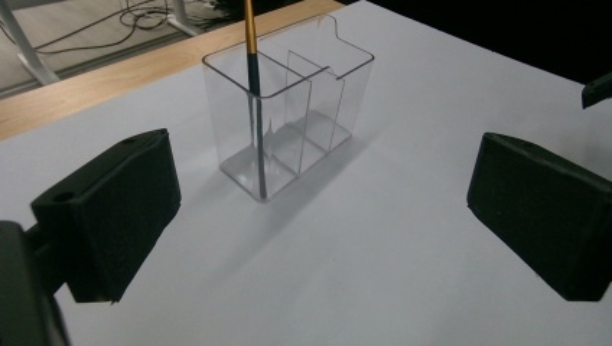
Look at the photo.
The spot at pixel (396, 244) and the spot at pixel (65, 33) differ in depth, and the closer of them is the spot at pixel (396, 244).
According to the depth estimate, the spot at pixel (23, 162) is 0.8ft from the camera.
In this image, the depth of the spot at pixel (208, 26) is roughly 6.1ft.
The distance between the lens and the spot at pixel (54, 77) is 4.4ft.
